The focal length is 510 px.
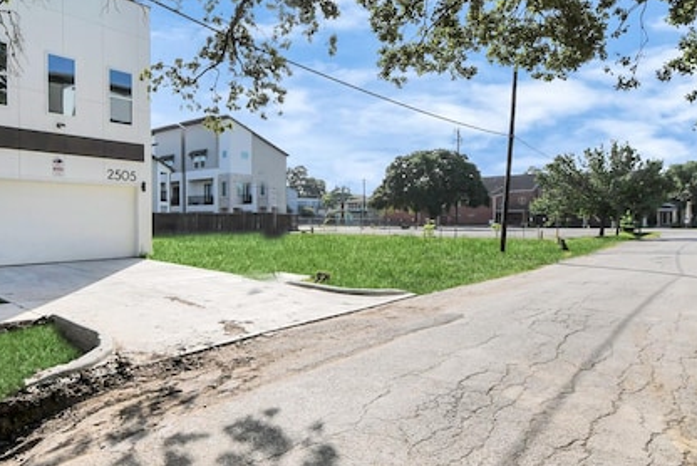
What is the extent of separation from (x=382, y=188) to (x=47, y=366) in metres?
62.9

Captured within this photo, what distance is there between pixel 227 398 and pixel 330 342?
2.16 metres

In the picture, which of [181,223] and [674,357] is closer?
[674,357]

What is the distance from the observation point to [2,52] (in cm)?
1218

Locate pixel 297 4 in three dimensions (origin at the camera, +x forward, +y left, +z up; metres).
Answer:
(8.08, 0.84, 3.67)

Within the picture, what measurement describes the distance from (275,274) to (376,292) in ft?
10.7

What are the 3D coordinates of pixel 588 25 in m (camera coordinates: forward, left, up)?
(7.51, -3.28, 2.88)

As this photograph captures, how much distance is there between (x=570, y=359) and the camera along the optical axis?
6.11m

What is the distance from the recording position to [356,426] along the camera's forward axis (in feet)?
13.0

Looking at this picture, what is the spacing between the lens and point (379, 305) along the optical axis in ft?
30.0

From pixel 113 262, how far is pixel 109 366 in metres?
9.58

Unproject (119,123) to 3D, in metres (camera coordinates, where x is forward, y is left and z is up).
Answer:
(14.77, 6.98, 3.35)

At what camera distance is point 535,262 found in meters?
18.0

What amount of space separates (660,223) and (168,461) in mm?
89126

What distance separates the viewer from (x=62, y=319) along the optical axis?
6.81m

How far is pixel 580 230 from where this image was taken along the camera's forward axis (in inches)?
2076

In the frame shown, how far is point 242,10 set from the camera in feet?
27.2

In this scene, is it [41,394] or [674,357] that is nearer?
[41,394]

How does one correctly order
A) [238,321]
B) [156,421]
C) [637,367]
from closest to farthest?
[156,421], [637,367], [238,321]

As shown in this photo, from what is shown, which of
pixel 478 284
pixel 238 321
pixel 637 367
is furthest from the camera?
pixel 478 284

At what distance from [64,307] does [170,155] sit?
4402cm

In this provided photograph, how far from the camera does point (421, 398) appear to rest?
4592 mm

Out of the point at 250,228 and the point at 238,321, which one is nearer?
the point at 238,321
